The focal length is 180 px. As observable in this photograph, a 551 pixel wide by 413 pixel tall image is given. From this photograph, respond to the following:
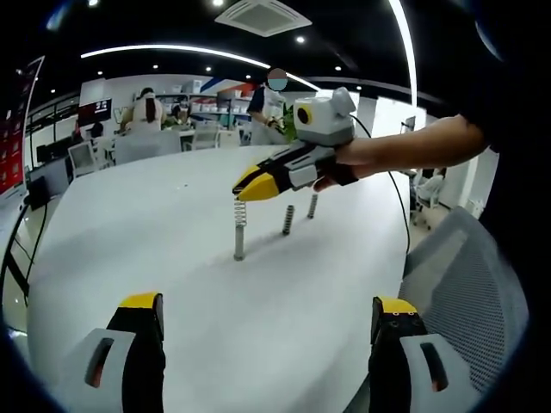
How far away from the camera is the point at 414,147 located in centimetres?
20.1

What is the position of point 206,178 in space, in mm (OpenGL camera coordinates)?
(-227, 118, -577)

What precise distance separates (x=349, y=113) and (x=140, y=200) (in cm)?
49.9

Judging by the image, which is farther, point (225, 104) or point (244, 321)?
point (225, 104)

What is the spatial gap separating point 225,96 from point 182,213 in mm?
3955

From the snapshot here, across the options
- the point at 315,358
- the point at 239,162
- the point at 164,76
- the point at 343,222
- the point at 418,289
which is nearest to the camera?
the point at 315,358

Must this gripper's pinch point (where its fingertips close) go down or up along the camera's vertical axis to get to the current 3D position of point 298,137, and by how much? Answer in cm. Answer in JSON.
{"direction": "up", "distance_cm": 17.5}

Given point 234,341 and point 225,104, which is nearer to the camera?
point 234,341

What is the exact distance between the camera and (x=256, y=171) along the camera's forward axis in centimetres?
23.4

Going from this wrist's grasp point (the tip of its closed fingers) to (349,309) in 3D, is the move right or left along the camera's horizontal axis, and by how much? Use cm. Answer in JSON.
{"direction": "right", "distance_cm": 9.7}

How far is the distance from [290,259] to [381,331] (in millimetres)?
224

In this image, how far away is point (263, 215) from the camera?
401 millimetres

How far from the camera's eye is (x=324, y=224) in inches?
15.58

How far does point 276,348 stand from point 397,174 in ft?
5.312

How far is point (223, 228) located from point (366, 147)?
0.282 metres

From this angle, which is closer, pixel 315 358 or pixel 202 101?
pixel 315 358

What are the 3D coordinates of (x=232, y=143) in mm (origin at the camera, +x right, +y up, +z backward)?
(-733, 1265, -3059)

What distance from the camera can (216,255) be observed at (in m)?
0.269

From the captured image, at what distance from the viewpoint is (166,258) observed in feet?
0.796

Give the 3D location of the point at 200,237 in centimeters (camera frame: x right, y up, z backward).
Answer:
(-13.0, -4.3, -30.2)

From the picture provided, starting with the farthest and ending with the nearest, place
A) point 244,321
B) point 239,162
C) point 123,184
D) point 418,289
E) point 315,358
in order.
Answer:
point 239,162
point 123,184
point 418,289
point 244,321
point 315,358

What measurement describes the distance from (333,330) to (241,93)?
582.1 cm

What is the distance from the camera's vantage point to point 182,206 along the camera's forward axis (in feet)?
1.295

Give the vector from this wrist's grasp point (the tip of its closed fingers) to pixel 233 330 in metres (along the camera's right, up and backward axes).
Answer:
(-0.047, -0.069, -0.050)

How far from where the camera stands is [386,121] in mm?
3931

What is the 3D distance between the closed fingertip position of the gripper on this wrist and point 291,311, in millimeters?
103

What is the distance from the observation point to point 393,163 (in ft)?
0.730
